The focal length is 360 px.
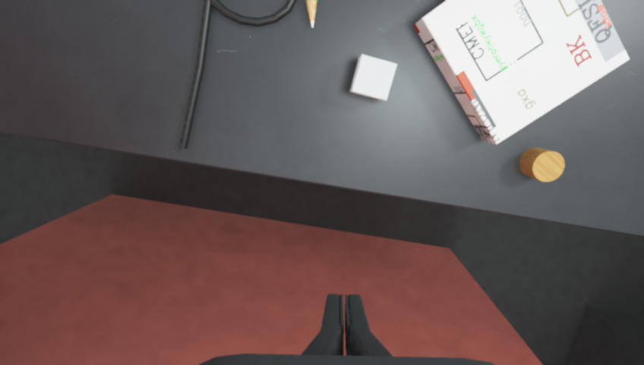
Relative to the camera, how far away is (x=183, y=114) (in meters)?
0.325

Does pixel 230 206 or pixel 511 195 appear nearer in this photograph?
pixel 511 195

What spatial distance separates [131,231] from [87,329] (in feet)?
1.150

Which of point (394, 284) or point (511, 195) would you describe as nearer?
point (511, 195)

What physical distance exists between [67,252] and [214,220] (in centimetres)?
34.3

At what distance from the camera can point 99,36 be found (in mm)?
311

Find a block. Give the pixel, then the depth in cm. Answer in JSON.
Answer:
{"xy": [373, 77], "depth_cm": 28.6}

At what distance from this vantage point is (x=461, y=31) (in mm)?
277

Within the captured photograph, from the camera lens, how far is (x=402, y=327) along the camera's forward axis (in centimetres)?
63.4

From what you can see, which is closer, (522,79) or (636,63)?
(522,79)

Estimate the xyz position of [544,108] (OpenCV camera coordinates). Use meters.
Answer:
(0.180, -0.060, 0.289)

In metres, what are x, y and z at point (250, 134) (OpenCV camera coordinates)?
(-0.066, -0.044, 0.328)

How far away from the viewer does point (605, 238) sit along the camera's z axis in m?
1.040

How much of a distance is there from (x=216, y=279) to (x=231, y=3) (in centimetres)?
52.7

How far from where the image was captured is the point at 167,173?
1.019m

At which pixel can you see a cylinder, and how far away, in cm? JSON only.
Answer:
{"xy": [541, 164], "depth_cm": 30.7}

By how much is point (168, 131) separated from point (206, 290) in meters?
0.405

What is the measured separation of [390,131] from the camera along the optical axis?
1.066 feet

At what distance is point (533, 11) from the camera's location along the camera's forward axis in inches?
10.73

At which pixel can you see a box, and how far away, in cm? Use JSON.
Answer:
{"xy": [519, 56], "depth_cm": 28.0}
